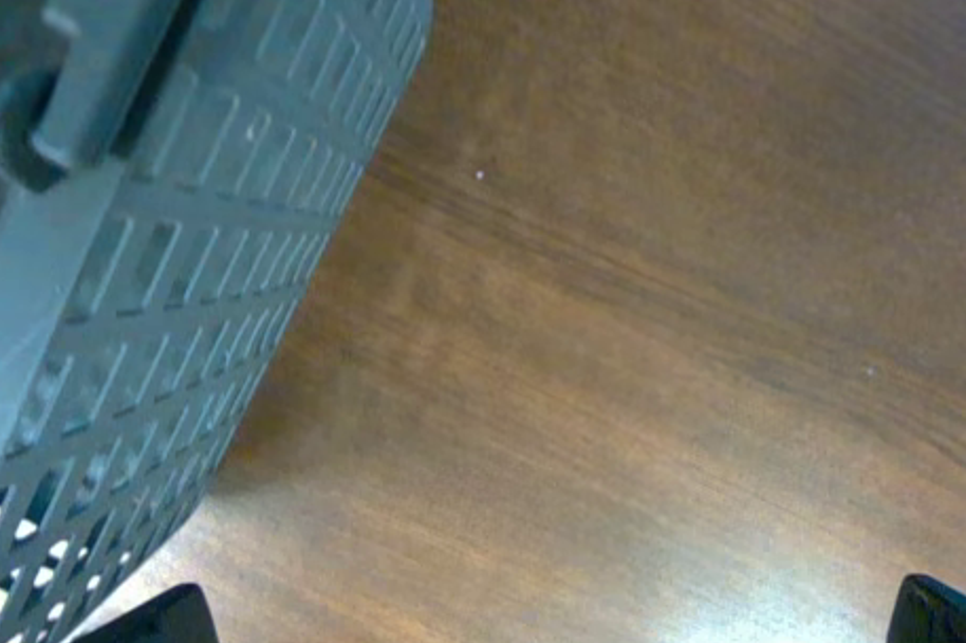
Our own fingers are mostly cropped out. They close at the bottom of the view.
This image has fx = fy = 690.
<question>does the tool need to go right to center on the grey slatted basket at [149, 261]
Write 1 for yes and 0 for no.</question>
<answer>0</answer>
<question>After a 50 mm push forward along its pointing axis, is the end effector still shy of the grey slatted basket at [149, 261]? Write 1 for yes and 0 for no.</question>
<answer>1</answer>
